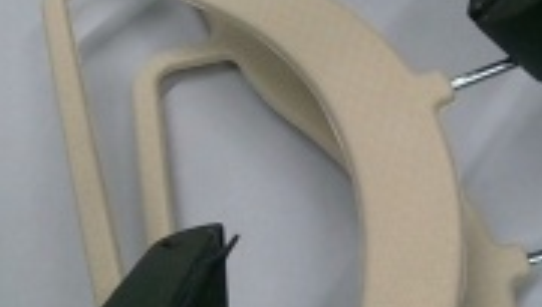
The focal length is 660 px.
[INFO] measured depth of the spot at pixel (13, 46) (millimetres): 186
[INFO] the spot at pixel (224, 148)/the spot at pixel (365, 1) closer to camera: spot at pixel (224, 148)
[INFO] direct distance the spot at pixel (13, 46)–the spot at pixel (109, 64) (millimetres): 28
[INFO] depth reading for the spot at pixel (109, 64) (millimetres): 179
[INFO] depth of the spot at pixel (106, 112) (millimetres): 170
[INFO] point-to-point distance the spot at pixel (106, 112)–the spot at pixel (483, 139) (millimetres): 93
[INFO] estimated depth of the spot at pixel (323, 251) (millimetres): 140
